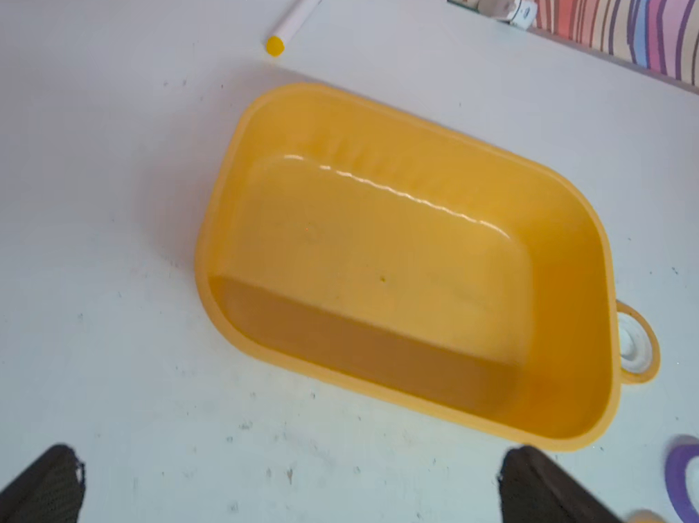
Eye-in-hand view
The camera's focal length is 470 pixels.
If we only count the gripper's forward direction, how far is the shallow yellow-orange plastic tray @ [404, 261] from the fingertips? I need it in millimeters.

220 mm

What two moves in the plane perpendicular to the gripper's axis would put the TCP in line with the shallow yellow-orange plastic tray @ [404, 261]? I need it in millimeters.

right: 84 mm and down: 93 mm

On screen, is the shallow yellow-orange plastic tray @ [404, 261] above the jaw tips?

yes

